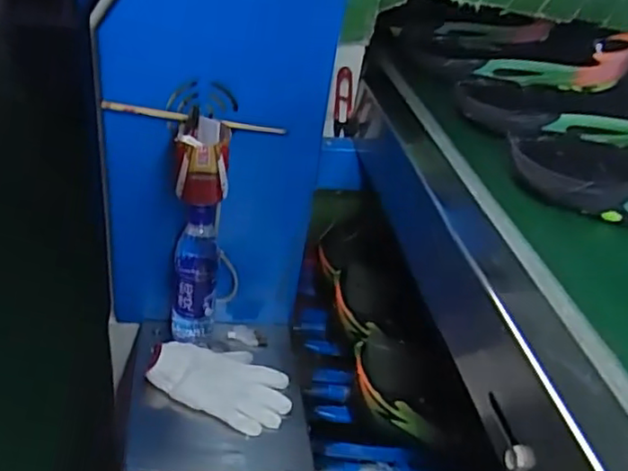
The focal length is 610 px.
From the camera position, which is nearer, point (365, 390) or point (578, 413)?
point (578, 413)

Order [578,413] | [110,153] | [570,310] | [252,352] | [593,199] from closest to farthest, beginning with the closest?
[578,413]
[570,310]
[593,199]
[110,153]
[252,352]

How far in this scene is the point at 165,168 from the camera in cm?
77.7

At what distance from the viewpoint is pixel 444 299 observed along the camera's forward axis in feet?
2.604

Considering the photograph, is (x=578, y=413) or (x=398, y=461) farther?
(x=398, y=461)

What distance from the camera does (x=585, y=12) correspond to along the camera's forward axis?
0.815 meters

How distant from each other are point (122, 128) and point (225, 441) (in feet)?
1.395

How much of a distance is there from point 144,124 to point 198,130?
0.238 feet

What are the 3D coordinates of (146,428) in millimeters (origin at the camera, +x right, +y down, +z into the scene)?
(-231, 268, 805)

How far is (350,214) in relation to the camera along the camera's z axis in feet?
3.039

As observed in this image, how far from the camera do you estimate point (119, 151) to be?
0.774 metres

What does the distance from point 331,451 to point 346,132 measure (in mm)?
421

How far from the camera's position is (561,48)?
0.983m

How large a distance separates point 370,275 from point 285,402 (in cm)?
23.3

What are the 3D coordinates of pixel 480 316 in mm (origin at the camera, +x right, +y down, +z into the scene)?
(194, 100, 782)

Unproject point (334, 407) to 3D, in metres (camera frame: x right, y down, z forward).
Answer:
(0.027, 0.246, 0.876)

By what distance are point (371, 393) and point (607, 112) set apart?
413mm

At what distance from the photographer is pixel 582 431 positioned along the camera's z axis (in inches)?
14.06

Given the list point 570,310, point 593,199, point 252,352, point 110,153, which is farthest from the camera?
point 252,352

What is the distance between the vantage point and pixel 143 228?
0.838 m

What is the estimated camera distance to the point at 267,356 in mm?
900

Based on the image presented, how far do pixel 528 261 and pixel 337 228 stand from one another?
464 millimetres

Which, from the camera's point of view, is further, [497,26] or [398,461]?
[497,26]
